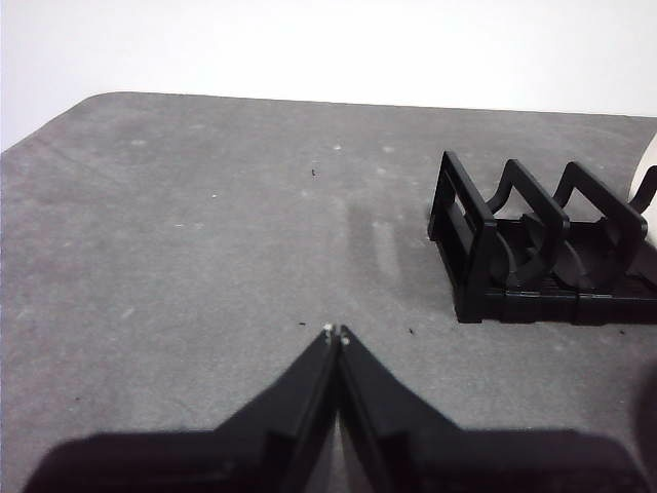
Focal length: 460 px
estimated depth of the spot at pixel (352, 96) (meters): 0.75
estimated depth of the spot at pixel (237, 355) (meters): 0.28
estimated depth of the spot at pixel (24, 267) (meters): 0.34
